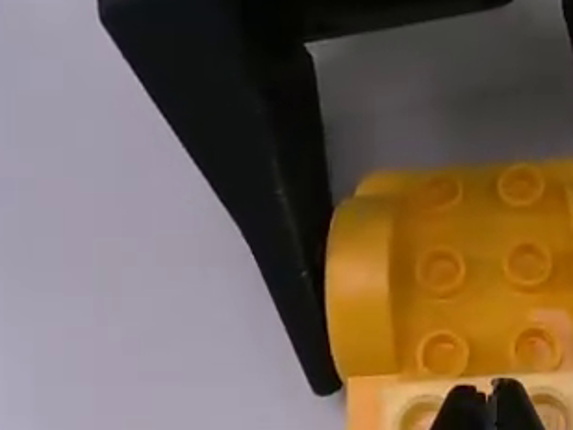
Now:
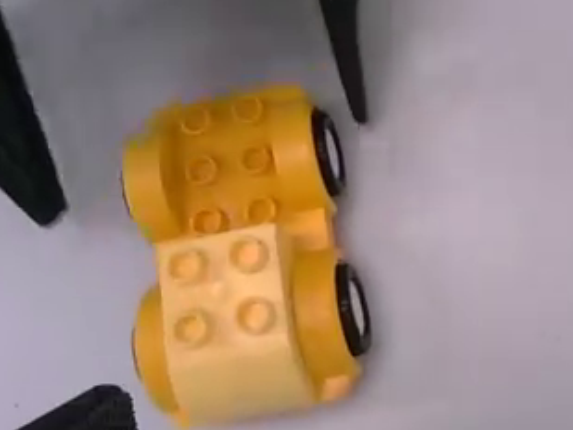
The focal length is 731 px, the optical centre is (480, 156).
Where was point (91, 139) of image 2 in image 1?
hidden
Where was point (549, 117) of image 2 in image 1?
out of view
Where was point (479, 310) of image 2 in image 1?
out of view
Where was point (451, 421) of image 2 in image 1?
out of view
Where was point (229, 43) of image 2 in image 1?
[453, 105]
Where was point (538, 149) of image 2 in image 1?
out of view
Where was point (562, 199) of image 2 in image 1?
out of view
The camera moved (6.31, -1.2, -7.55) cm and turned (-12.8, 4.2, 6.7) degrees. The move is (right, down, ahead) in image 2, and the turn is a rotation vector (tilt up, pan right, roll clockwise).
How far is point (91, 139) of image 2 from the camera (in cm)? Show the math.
In image 1: hidden, so can't triangulate
Depth ≈ 24.2 cm
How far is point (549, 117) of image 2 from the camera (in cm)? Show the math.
In image 1: out of view, so can't triangulate
Depth ≈ 23.7 cm
